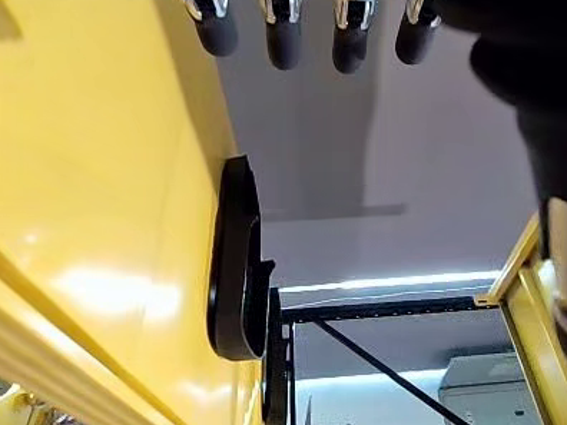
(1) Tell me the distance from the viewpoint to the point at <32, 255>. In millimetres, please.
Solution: About 201 mm.
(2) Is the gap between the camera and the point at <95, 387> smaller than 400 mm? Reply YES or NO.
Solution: YES.
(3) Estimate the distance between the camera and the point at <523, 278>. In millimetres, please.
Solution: About 1031 mm.
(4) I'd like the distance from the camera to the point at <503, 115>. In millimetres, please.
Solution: About 1007 mm.
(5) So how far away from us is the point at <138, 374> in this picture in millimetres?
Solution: About 300 mm.
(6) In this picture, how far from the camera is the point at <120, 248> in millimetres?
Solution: About 285 mm.
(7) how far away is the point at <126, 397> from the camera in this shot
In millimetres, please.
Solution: About 284 mm.
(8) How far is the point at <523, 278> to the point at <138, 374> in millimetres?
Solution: About 989 mm.
